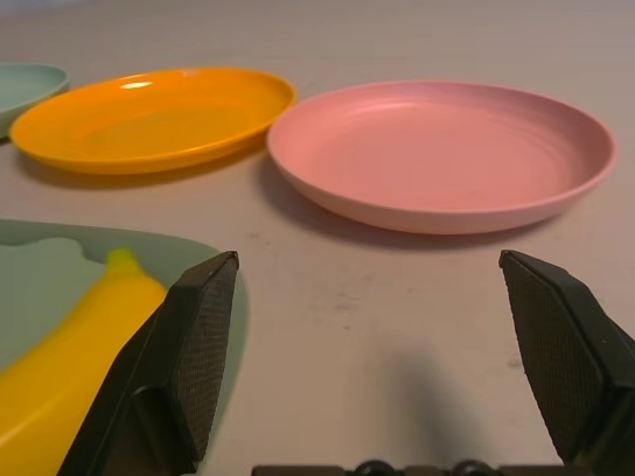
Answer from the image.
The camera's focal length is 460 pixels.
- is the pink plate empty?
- yes, there's nothing on the pink plate.
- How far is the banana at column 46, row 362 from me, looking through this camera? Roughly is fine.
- About 134 mm
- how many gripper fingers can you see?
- two
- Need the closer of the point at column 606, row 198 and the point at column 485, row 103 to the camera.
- The point at column 606, row 198
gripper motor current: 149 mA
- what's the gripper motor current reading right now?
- 149 mA
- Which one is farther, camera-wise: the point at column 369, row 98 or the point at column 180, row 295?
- The point at column 369, row 98
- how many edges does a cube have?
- 12 edges
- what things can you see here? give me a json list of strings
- ["pink plate", "orange plate", "pale green dish", "green mat or tray", "yellow banana-shaped object", "table surface", "black gripper fingers"]
